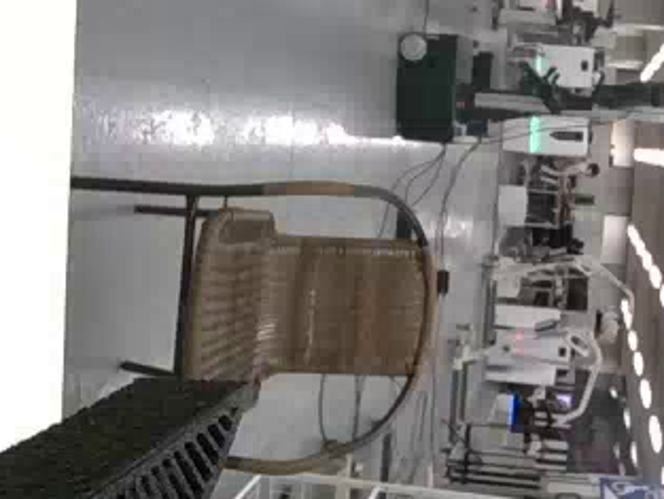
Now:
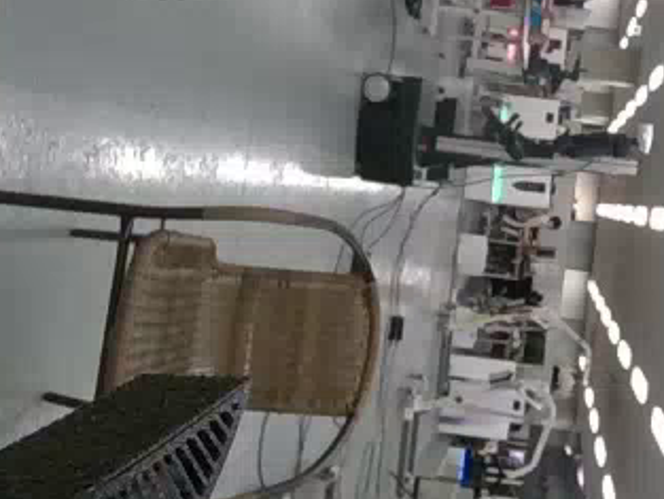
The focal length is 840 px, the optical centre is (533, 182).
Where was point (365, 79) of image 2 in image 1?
[402, 39]
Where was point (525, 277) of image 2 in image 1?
[565, 225]
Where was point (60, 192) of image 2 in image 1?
[124, 173]
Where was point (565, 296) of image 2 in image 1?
[605, 242]
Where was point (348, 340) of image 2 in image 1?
[405, 303]
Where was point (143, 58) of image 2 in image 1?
[190, 35]
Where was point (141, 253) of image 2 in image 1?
[208, 231]
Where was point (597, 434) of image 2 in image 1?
[642, 376]
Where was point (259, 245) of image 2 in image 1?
[309, 209]
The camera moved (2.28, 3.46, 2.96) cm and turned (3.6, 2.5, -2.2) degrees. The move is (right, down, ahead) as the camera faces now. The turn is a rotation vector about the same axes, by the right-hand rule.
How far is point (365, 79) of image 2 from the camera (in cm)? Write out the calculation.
Match in image 1: (402, 39)
Lens distortion: small
With the camera's turn undone = (402, 39) rotated by (-3.6, -2.5, 2.2) degrees = (370, 86)
Disparity in y = 86 − 79 = 7 px, too small to triangulate
Depth by eye ≈ 452.4 cm
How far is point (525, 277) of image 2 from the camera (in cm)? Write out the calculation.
Match in image 1: (565, 225)
Lens distortion: small
With the camera's turn undone = (565, 225) rotated by (-3.6, -2.5, 2.2) degrees = (526, 279)
Disparity in y = 279 − 277 = 2 px, too small to triangulate
Depth by eye ≈ 886.3 cm
